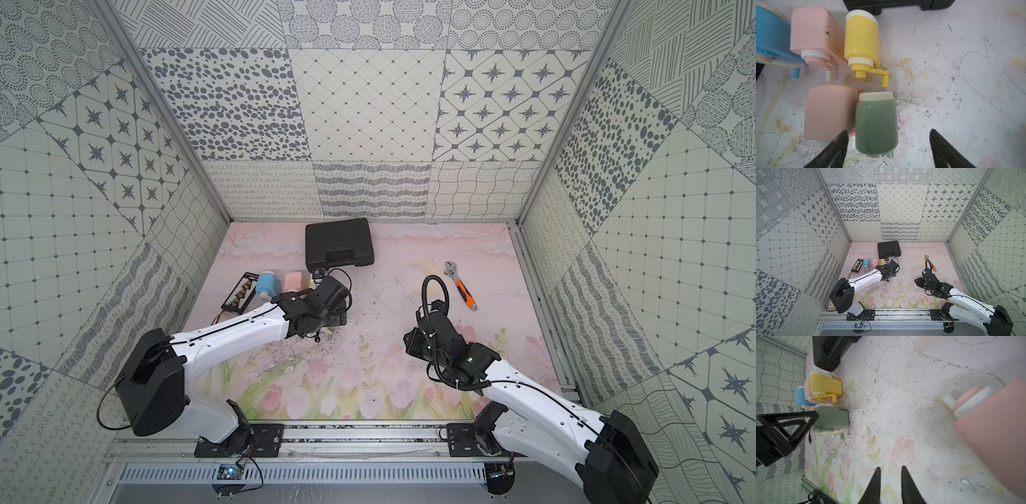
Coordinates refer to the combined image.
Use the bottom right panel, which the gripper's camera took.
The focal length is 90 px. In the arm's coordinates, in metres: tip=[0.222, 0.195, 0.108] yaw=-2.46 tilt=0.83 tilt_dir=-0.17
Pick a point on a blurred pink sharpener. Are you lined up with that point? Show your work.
Blurred pink sharpener: pixel (996, 426)
Where the gripper would land if lowered straight down: (921, 453)
Offset right in the image: about 0.082 m
Offset up in the image: about 0.042 m
Image right, in the arm's axes = (cos(yaw), sin(yaw)) = (cos(-2.46), sin(-2.46)) = (-0.777, -0.630)
Image up, in the arm's axes = (-sin(yaw), cos(yaw)) = (0.630, -0.777)
Move = offset right * image right + offset up * image up = 0.082 * (-0.777, -0.630) + 0.042 * (0.630, -0.777) = (-0.037, -0.084) m
Goal = tip + move = (0.222, 0.195) + (-0.037, -0.084) = (0.185, 0.111) m
Distance to move = sqrt((-0.037)^2 + (-0.084)^2) = 0.092 m
Lined up (within 0.02 m)? 0.092 >= 0.02, so no
